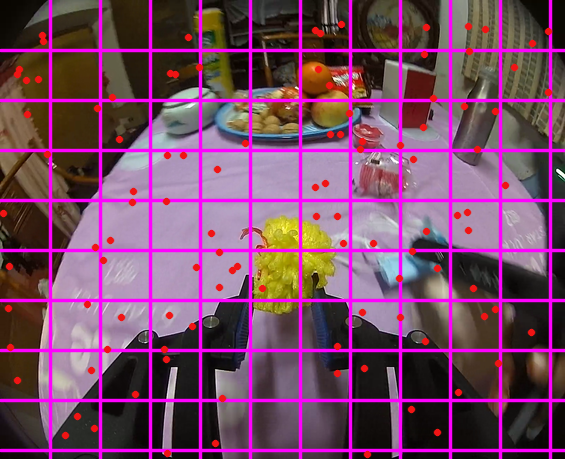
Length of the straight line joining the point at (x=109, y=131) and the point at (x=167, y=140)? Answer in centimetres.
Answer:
About 197.3 centimeters
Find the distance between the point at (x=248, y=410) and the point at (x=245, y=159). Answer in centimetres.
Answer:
About 32.8 centimeters
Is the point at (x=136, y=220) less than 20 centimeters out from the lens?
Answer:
No
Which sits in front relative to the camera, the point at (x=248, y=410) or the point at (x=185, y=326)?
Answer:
The point at (x=248, y=410)
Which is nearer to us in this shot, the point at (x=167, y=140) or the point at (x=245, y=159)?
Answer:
The point at (x=245, y=159)
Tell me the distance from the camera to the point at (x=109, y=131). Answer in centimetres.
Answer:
About 150.5 centimeters
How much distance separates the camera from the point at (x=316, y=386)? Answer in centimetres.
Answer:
About 13.6 centimeters
